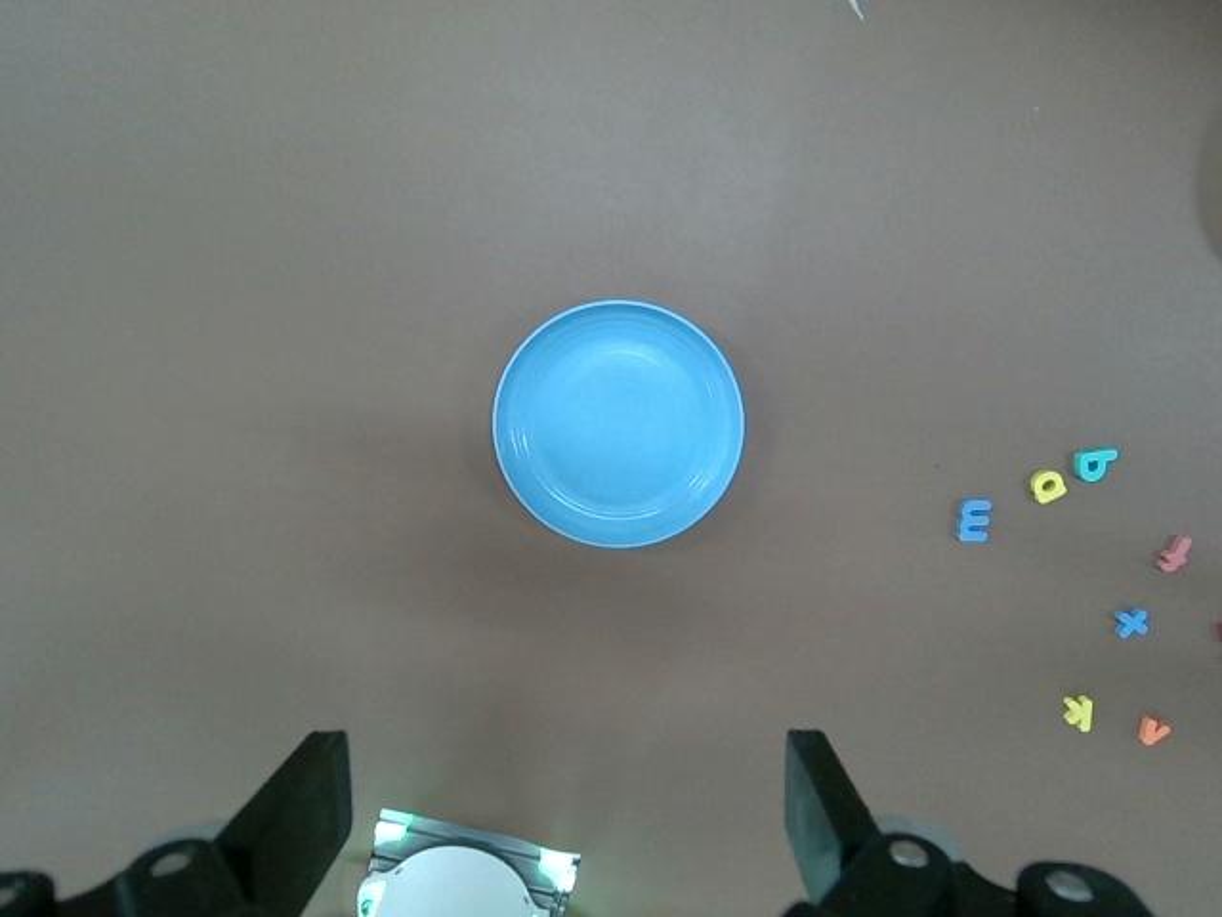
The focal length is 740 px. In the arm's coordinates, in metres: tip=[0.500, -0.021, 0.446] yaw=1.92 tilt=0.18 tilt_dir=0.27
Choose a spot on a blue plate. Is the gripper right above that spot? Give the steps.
Blue plate: pixel (617, 411)
Spot straight below the gripper: (610, 397)
Error right in the image ~ 0.005 m
Error up in the image ~ -0.012 m
Image right, in the arm's axes = (cos(yaw), sin(yaw)) = (cos(1.92), sin(1.92)) = (-0.342, 0.940)
Image up, in the arm's axes = (-sin(yaw), cos(yaw)) = (-0.940, -0.342)
Move = error right * image right + error up * image up = 0.005 * (-0.342, 0.940) + (-0.012) * (-0.940, -0.342) = (0.010, 0.009) m
Target = tip + move = (0.500, -0.021) + (0.010, 0.009) = (0.510, -0.012) m
Distance to move = sqrt(0.010**2 + 0.009**2) = 0.013 m
Lined up (within 0.02 m)? 0.013 < 0.02, so yes
